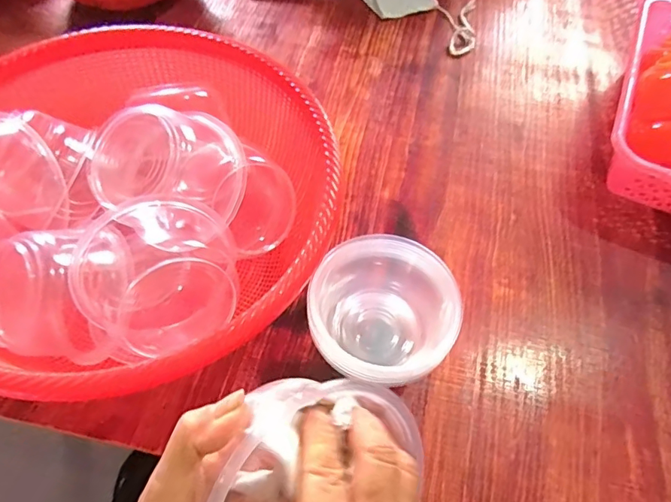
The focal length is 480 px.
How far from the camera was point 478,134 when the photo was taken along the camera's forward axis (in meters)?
0.578

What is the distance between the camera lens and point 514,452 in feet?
1.299

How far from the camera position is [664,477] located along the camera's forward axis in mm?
390

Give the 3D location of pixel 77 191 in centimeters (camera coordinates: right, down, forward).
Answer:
(-22.4, -5.2, 42.0)

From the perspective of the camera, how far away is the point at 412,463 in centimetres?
23.5

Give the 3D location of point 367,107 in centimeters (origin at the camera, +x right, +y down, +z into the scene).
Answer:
(3.9, -17.8, 59.6)

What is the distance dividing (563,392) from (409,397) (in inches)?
5.38

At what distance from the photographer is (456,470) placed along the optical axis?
387 mm

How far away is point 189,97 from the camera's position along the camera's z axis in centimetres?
45.6

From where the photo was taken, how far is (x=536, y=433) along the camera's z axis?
1.328ft

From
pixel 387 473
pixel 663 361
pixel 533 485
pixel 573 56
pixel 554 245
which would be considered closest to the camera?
pixel 387 473

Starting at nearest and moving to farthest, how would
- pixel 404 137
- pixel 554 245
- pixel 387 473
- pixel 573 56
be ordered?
1. pixel 387 473
2. pixel 554 245
3. pixel 404 137
4. pixel 573 56

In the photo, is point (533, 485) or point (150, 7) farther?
point (150, 7)

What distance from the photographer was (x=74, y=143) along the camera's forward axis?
16.44 inches

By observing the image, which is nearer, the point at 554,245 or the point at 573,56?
the point at 554,245

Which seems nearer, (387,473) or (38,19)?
(387,473)

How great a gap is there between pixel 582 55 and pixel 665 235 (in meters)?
0.291

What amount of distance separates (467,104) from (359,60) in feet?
0.505

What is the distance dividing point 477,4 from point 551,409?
1.910 feet

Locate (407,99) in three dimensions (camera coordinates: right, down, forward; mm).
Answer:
(90, -189, 604)

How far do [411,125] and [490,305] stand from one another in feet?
0.799

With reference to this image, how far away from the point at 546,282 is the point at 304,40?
1.460 ft

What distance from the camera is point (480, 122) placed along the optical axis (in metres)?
0.587
